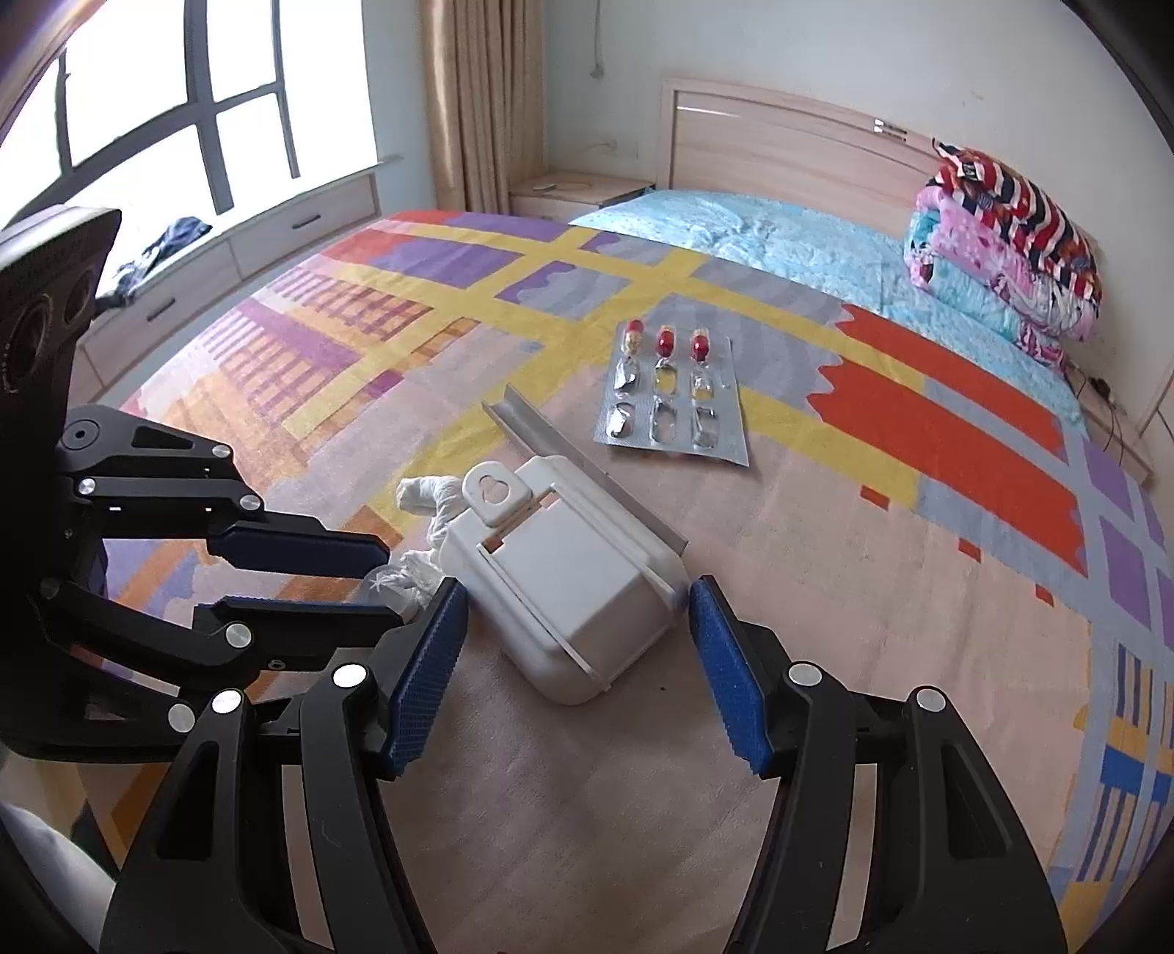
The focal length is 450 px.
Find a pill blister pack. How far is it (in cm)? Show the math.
Position in the image: (670, 385)
Edge pixels: (605, 378), (738, 399)
Span in pixels = sqrt((738 - 605)^2 + (399 - 378)^2) = 135 px
True span: about 5.9 cm
Distance = focal length * true span / span in pixels = 450 * 5.9 / 135 = 19.7 cm
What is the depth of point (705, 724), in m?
0.11
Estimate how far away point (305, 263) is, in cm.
33.8
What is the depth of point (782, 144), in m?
1.20
